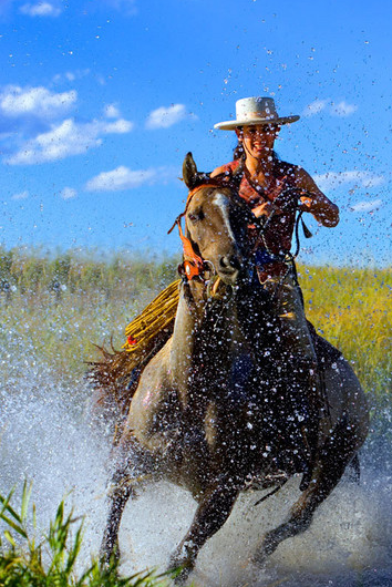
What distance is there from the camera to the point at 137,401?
8.81 metres

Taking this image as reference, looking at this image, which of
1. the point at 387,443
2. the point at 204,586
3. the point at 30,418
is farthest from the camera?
the point at 387,443

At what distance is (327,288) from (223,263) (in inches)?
534

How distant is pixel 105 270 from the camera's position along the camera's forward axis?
22539 mm

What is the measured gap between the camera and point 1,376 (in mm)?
16183

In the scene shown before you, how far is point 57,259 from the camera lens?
23.5 m

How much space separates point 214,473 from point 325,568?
1.95 metres

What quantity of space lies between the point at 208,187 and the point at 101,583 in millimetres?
3893

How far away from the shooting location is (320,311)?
1909 centimetres

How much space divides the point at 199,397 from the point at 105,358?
2334 mm

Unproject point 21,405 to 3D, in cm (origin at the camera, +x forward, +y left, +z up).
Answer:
(1306, 153, -99)

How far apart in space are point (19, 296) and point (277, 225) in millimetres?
12373

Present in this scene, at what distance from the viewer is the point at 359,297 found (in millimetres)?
20004

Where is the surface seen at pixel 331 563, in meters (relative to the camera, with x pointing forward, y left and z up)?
(10.13, -0.92, -1.83)

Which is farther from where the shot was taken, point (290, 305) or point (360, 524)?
point (360, 524)

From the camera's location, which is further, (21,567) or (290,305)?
(290,305)

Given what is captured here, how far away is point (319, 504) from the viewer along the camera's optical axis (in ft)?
34.8

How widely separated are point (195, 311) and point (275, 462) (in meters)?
1.44

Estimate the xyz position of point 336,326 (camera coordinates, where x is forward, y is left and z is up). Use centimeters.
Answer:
(1785, -168, -39)

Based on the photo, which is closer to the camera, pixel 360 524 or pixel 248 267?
pixel 248 267

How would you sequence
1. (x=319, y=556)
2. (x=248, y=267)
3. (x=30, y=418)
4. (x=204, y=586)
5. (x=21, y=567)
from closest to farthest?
1. (x=21, y=567)
2. (x=248, y=267)
3. (x=204, y=586)
4. (x=319, y=556)
5. (x=30, y=418)

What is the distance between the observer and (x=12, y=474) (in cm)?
1189

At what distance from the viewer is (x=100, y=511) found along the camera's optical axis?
889 cm
